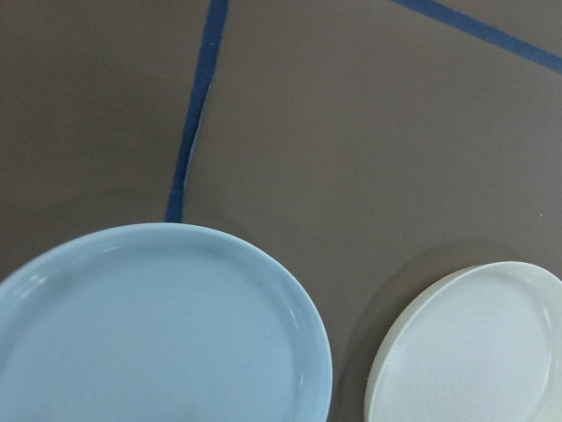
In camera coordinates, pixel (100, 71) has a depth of 8 in.
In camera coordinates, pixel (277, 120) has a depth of 9 in.
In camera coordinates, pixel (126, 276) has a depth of 8 in.
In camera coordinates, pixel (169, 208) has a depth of 8 in.
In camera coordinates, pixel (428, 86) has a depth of 10 in.
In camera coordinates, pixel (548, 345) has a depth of 12 in.
